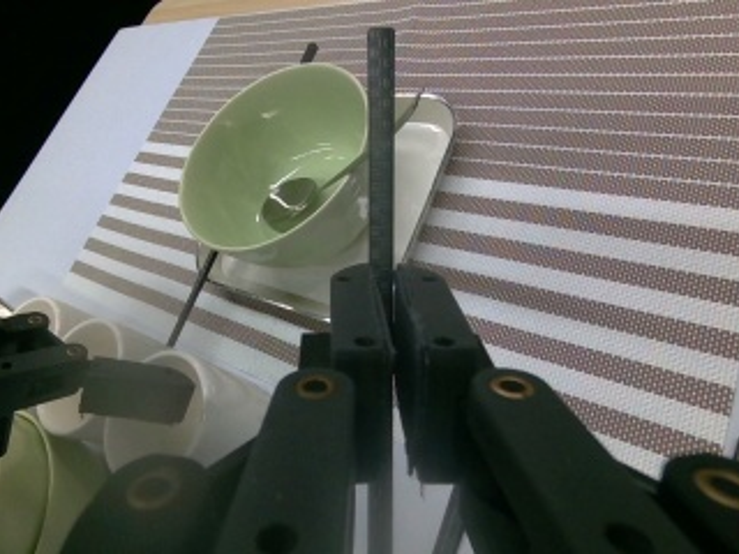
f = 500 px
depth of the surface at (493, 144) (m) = 0.294
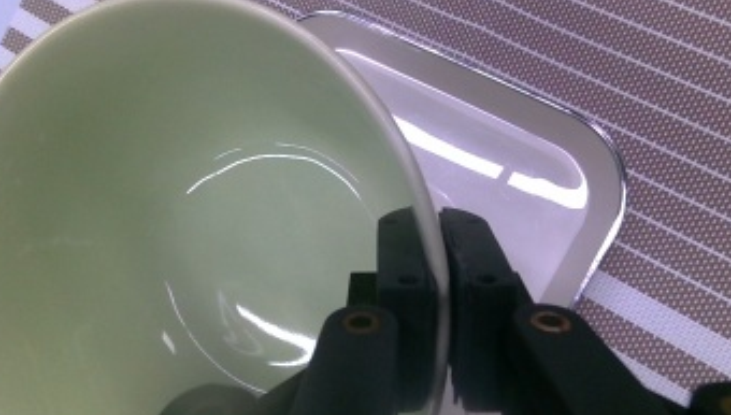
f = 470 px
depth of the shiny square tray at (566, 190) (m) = 0.172
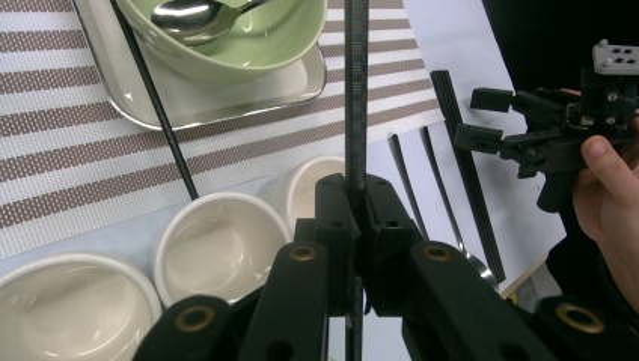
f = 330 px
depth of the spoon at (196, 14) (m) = 0.195
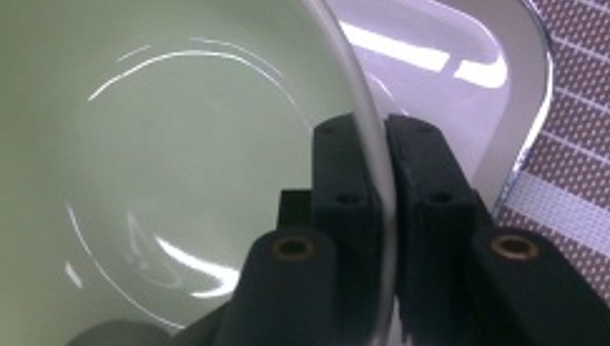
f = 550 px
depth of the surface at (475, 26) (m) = 0.151
